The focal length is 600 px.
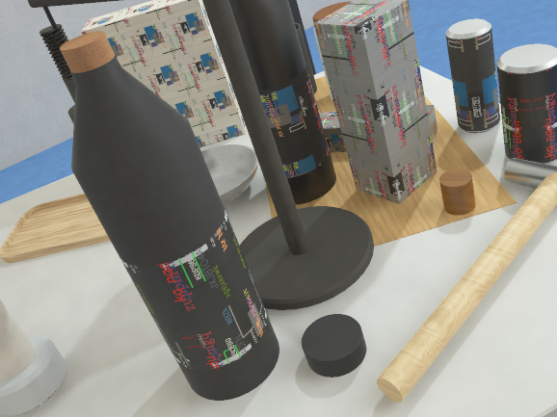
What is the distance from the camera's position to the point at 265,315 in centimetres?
52.9

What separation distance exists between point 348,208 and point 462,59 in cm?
22.3

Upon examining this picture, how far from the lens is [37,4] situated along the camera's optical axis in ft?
1.599

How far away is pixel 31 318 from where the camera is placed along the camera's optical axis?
703mm

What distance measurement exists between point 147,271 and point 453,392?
0.821ft

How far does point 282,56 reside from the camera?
636 millimetres

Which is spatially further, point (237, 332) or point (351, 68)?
point (351, 68)

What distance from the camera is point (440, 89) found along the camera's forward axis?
88.0 centimetres

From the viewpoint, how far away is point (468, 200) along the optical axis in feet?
2.044

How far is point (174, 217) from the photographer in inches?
16.70

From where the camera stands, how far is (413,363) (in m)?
0.469

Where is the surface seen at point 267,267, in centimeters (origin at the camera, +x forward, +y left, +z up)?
(63.1, 1.1, -6.1)

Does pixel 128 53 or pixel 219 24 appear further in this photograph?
pixel 128 53

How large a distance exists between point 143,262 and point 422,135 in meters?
0.366

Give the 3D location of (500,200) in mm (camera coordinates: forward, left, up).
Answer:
(632, -237, 8)

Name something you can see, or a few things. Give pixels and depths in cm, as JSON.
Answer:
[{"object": "box", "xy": [176, 62], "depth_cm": 86.6}, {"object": "tray", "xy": [53, 229], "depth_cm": 85.3}, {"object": "can", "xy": [532, 102], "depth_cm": 61.6}]

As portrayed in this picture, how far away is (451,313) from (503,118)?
0.270 meters
